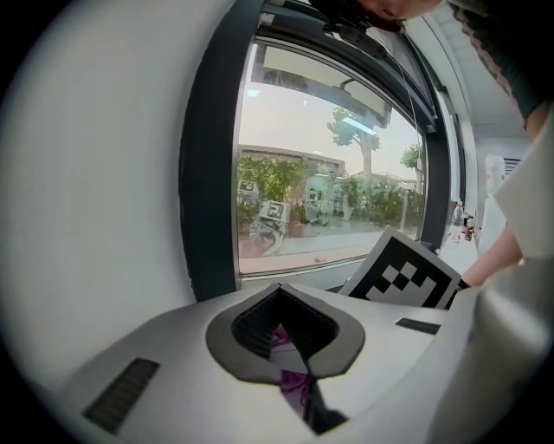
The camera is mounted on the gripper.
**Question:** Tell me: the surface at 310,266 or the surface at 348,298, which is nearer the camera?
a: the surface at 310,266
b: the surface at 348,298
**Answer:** b

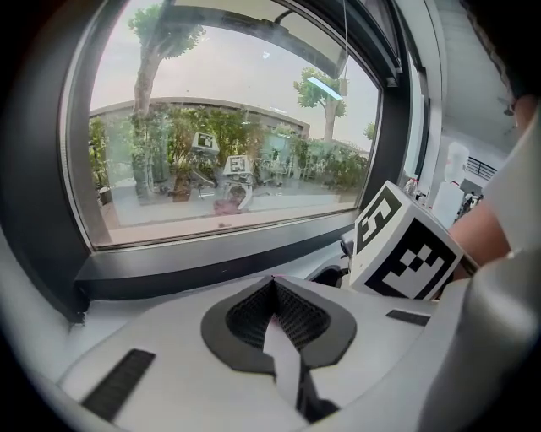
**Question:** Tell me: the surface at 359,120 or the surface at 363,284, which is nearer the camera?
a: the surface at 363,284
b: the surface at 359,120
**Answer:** a

